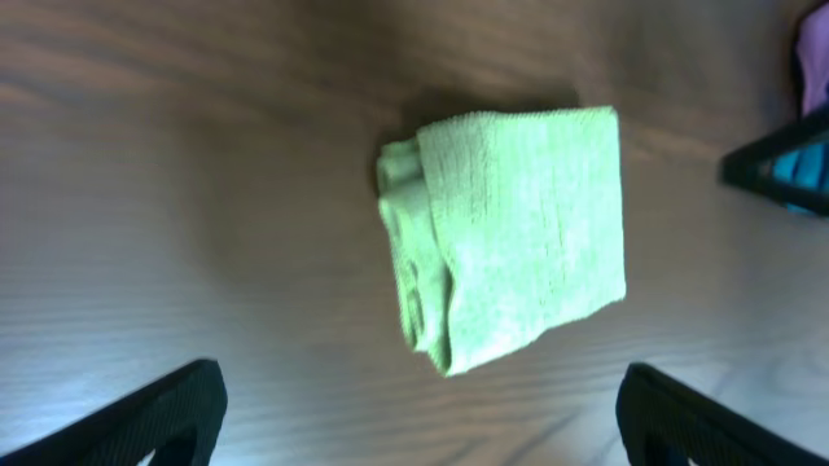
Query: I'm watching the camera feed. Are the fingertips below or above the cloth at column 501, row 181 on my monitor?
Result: Below.
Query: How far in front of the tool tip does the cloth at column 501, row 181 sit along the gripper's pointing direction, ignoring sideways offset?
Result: Approx. 5.2 inches.
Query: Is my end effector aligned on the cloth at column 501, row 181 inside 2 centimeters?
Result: no
